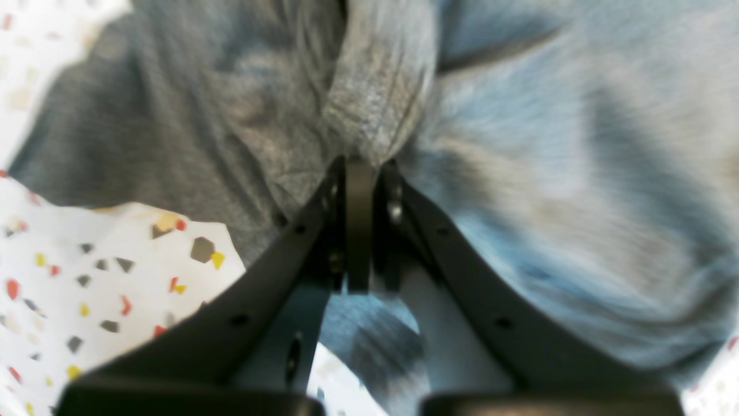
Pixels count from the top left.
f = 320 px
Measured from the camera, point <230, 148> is 5.8 in away.
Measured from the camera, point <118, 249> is 6.6 in away.
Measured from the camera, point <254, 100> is 5.6 in away.
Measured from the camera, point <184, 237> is 6.5 in away.
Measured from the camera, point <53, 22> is 5.8 in away.
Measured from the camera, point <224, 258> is 6.5 in away.
